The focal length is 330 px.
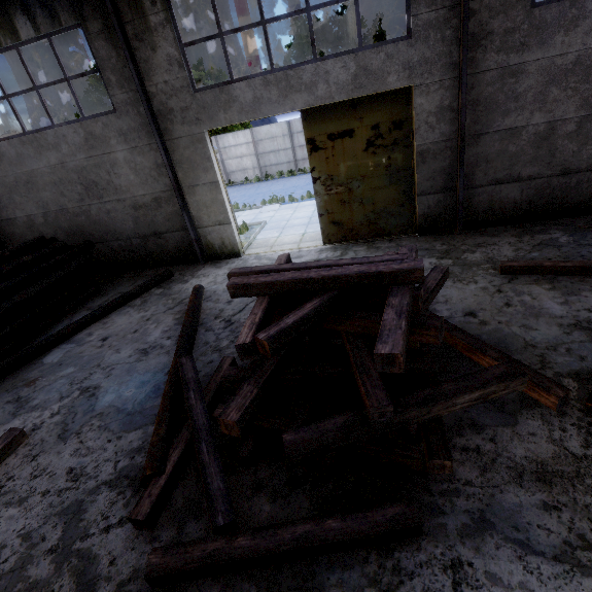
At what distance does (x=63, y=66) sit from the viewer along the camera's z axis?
9.01m

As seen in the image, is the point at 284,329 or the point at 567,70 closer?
the point at 284,329

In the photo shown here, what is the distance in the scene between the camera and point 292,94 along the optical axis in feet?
27.2

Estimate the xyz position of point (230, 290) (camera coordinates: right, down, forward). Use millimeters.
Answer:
(-940, -84, 4755)

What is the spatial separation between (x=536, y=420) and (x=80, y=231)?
13.4 m

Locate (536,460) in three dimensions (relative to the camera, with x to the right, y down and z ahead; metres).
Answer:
(2.62, 1.78, 3.57)

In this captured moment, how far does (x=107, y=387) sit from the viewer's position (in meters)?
6.29

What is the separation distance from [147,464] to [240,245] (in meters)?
7.73

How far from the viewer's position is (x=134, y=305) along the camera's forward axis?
9.34 m

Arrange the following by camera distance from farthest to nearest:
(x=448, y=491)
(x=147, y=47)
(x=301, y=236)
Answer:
(x=301, y=236)
(x=147, y=47)
(x=448, y=491)

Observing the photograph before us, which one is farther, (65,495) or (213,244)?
(213,244)

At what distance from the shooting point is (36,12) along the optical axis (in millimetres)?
8394

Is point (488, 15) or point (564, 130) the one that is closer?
point (488, 15)

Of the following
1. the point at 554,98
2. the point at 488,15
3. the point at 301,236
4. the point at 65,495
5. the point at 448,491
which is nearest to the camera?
the point at 448,491

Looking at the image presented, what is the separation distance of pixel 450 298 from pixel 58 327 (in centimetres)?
984

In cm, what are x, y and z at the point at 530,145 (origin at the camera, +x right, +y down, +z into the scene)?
(584, -374, 792)

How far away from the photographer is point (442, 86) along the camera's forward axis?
7.65 metres

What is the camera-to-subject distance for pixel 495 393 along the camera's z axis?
11.5ft

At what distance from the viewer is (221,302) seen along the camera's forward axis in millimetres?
8409

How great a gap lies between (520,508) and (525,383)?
1198 millimetres

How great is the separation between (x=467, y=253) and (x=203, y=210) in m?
7.71

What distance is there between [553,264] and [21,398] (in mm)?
10737

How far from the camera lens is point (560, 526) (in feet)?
9.96
